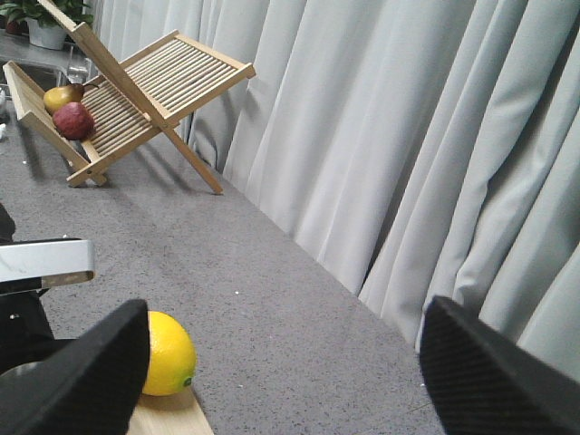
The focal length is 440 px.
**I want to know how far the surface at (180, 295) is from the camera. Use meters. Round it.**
0.58 meters.

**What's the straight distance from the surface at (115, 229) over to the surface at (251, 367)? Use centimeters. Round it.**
33 centimeters.

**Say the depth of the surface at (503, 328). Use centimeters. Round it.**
52 centimeters.

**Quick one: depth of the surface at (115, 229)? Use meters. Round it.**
0.69 meters.

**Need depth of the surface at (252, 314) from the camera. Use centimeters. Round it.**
59 centimeters.

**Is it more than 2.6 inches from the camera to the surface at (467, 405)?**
Yes.

